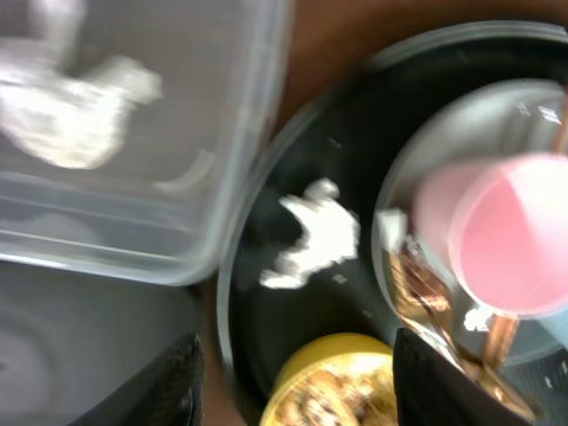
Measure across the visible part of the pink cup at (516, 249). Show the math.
True span ≈ 7.5 cm
Edges: (507, 158), (524, 315)
Span in pixels = √((524 − 507)² + (315 − 158)²) = 158 px
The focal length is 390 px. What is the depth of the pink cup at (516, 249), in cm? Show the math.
Depth = focal length × true span / span in pixels = 390 × 7.5 / 158 = 18.5 cm
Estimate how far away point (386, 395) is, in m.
0.276
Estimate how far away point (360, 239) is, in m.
0.261
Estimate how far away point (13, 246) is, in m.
0.240
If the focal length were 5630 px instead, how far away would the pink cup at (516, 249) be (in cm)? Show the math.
Depth = focal length × true span / span in pixels = 5630 × 7.5 / 158 = 267.2 cm
